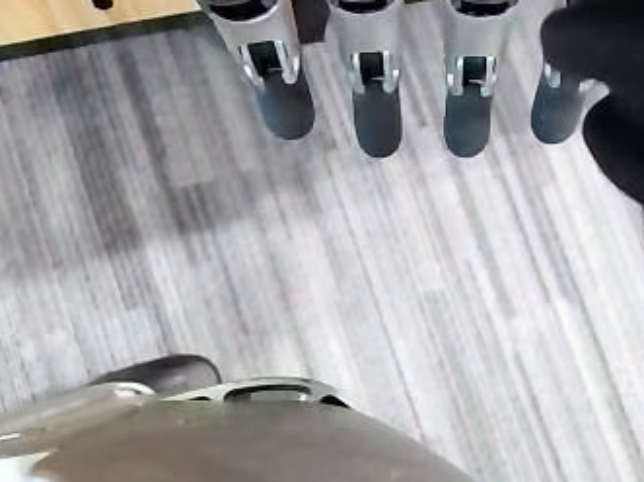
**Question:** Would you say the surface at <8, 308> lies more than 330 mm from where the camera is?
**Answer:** yes

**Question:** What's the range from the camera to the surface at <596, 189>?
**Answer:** 703 mm

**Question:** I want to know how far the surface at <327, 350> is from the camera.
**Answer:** 650 mm

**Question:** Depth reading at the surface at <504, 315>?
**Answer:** 665 mm

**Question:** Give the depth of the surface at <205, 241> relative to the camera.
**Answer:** 675 mm

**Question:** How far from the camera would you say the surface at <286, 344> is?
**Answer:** 651 mm

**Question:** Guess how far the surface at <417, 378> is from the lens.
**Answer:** 646 mm

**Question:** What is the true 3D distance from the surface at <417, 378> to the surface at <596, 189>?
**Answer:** 332 mm

